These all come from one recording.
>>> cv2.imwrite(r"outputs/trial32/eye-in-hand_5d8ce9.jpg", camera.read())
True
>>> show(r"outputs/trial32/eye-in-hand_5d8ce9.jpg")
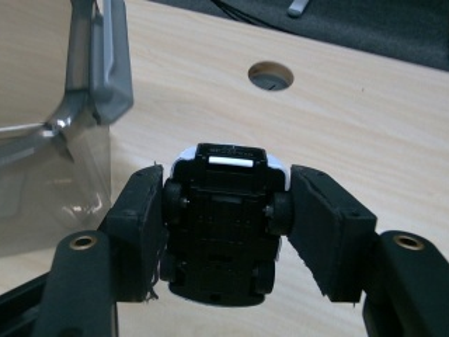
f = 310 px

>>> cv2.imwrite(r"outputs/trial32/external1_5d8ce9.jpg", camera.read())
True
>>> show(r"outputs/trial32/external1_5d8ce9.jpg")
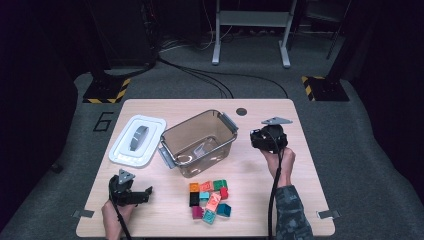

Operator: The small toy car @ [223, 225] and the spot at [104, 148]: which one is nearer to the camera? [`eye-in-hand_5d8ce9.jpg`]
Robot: The small toy car @ [223, 225].
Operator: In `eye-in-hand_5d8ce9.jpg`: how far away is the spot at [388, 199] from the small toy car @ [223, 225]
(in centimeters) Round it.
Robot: 21 centimeters.
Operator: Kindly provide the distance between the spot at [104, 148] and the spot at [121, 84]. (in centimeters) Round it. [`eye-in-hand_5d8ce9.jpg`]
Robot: 13 centimeters.
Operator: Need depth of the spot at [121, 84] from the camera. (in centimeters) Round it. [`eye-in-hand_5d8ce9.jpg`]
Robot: 14 centimeters.
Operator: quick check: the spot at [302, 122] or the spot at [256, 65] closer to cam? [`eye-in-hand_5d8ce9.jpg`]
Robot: The spot at [302, 122].
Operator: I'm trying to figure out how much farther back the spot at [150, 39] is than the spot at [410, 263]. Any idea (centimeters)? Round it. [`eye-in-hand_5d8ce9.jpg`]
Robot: 30 centimeters.
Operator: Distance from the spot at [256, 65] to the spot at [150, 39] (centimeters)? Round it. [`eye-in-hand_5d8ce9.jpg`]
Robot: 13 centimeters.
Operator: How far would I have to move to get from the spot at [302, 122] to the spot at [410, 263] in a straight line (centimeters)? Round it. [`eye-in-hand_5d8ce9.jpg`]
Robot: 25 centimeters.
